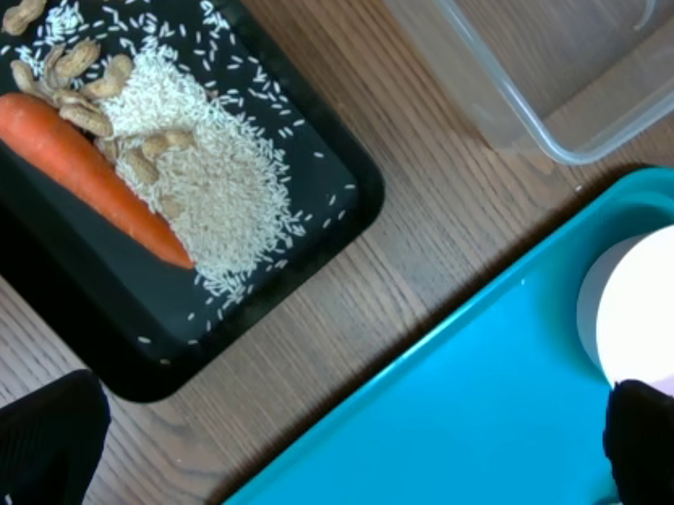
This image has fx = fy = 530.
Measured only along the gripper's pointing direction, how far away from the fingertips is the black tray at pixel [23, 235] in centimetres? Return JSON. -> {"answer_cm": 19.5}
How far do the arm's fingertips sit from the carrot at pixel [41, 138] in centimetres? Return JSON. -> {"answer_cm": 26.0}
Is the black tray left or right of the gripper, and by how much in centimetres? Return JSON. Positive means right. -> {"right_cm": -19.3}
